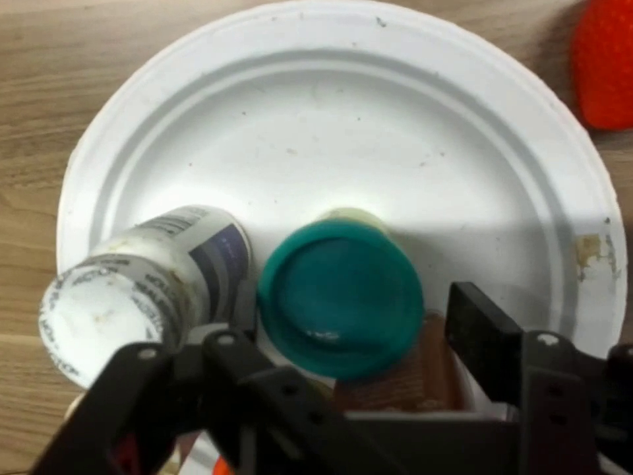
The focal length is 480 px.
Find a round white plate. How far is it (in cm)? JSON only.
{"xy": [320, 106], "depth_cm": 18.4}
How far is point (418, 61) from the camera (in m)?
0.156
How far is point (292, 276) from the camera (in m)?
0.152
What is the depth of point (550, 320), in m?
0.175
